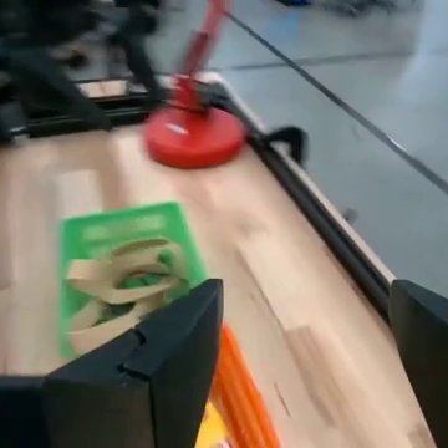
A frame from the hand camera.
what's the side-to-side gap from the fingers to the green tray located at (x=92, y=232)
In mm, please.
Approximately 184 mm to the left.

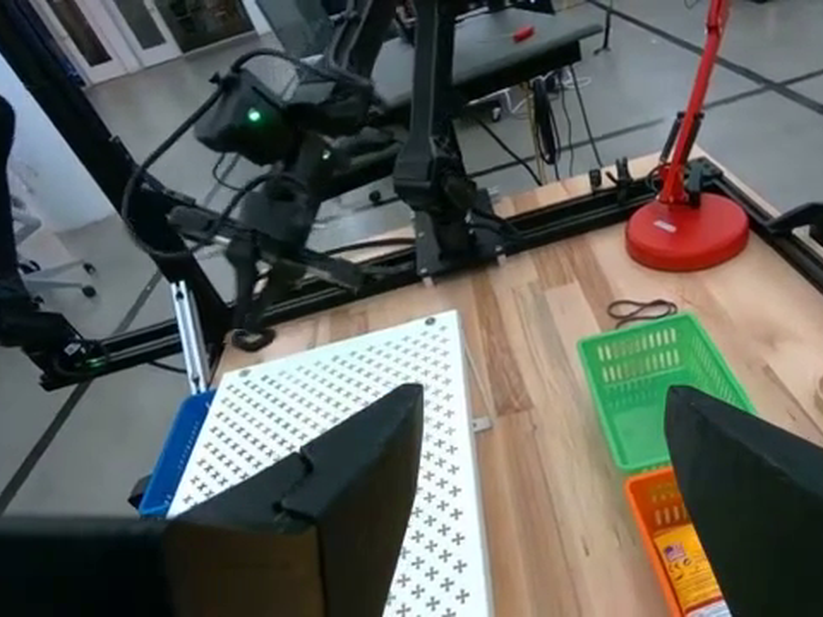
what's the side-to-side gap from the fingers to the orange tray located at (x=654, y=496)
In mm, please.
Approximately 108 mm to the right.

